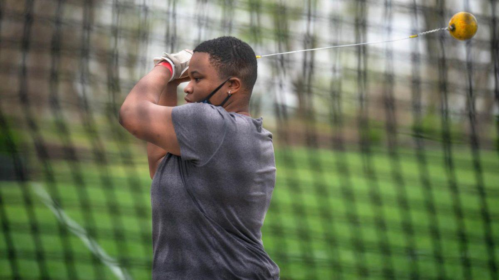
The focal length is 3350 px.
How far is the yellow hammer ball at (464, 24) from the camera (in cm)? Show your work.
Edge pixels: (448, 26), (478, 26)
True size ≈ 8.0 cm
Size in pixels = 478 − 448 = 30 px
Distance from the camera = focal length × true size ÷ size in pixels = 3350 × 8.0 ÷ 30 = 893.3 cm
